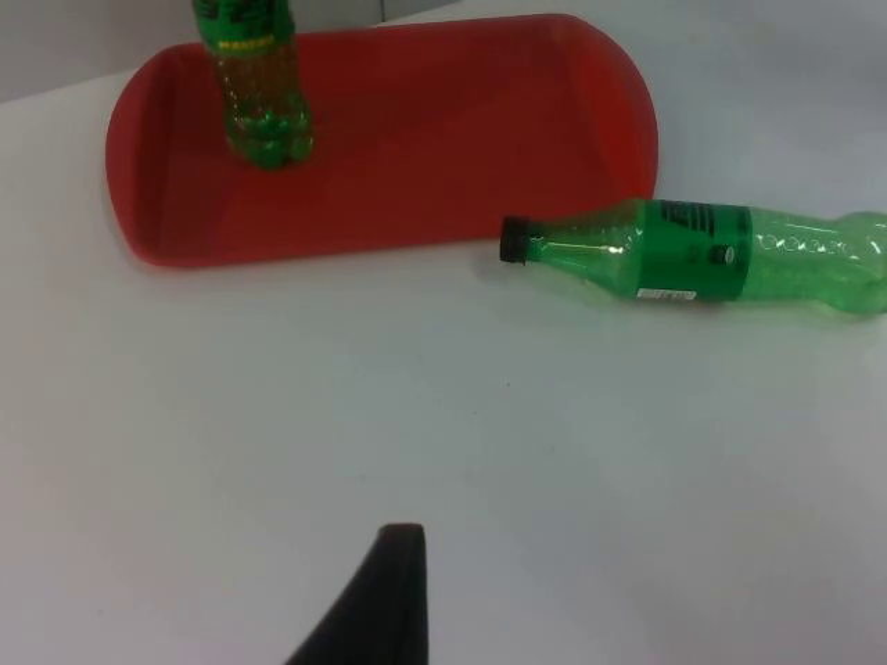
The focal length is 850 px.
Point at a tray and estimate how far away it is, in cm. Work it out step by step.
Position in the image: (458, 139)
Opposite edges: (106, 164), (653, 113)
Size in the image = √((653 − 106)² + (164 − 113)²) = 549 px
Physical size ≈ 38.0 cm
Distance from the camera = focal length × physical size ÷ size in the image = 850 × 38.0 ÷ 549 = 58.8 cm
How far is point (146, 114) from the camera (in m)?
0.609
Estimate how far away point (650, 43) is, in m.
0.721
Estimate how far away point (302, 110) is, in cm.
59.9
